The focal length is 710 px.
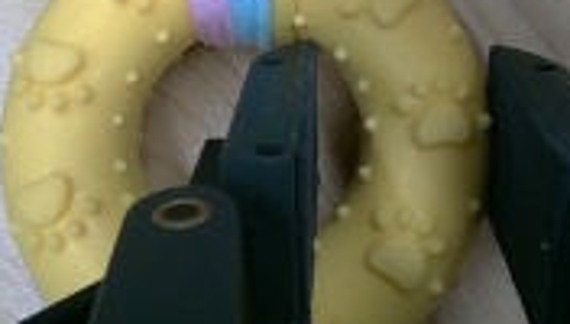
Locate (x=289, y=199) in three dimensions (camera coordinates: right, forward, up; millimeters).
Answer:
(1, 72, -4)

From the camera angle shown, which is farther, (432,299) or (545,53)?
(545,53)

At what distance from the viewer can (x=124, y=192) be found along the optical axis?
9.1 cm

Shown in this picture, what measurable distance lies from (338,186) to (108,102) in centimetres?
3.9

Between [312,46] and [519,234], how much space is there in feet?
0.115

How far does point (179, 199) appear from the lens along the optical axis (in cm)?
7.2

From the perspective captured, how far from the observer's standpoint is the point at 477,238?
104mm

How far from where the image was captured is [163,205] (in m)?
0.072

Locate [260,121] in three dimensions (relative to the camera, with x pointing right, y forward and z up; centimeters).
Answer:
(-0.2, 7.7, 0.5)

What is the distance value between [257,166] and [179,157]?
4.6 cm

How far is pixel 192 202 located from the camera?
7.2cm

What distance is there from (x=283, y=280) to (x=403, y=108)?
2.7 cm

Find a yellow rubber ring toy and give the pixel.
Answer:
(82,163)

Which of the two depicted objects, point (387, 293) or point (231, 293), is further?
point (387, 293)

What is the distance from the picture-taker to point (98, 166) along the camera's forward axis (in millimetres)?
90

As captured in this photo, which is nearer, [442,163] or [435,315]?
[442,163]

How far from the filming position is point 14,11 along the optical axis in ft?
0.392

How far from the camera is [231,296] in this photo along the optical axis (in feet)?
0.198
